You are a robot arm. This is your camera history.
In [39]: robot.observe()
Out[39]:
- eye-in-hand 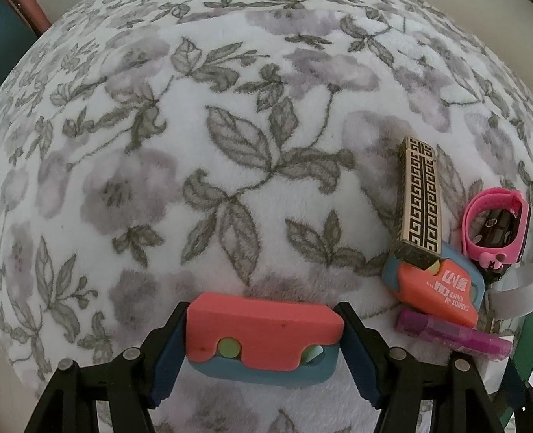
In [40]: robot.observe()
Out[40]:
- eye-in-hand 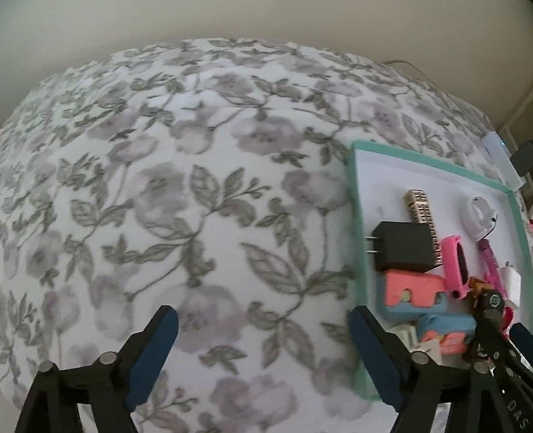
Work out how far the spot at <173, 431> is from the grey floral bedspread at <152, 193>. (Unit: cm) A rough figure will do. approx. 22 centimetres
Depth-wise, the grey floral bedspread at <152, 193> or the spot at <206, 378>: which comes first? the spot at <206, 378>
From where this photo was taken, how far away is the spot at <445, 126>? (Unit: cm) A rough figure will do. approx. 30 centimetres
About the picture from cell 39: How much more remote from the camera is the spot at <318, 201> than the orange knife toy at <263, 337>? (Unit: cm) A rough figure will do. approx. 4 centimetres
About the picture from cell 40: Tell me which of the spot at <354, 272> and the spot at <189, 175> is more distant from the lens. the spot at <189, 175>
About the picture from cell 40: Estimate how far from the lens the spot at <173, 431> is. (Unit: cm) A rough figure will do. approx. 13 centimetres
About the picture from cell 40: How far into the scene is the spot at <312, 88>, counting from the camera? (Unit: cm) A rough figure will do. approx. 31 centimetres
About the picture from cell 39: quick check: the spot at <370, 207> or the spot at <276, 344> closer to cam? the spot at <276, 344>
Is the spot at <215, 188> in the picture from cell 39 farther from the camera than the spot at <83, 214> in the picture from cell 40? no
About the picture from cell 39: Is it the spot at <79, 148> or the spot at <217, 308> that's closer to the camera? the spot at <217, 308>
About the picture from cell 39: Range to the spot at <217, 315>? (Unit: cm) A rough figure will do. approx. 9 centimetres
